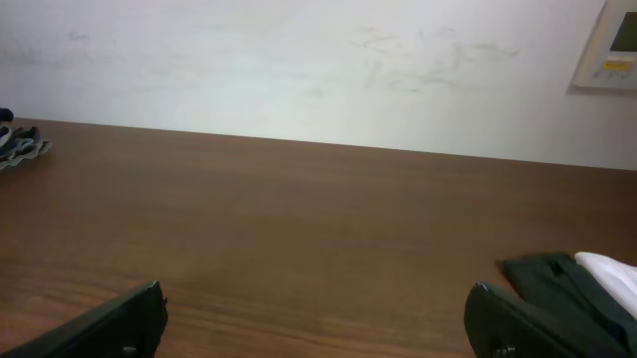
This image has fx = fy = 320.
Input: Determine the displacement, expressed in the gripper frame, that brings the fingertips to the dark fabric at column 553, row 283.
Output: right: 22.9 centimeters, down: 15.0 centimeters and forward: 16.8 centimeters
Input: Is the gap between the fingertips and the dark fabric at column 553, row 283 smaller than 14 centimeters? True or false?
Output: false
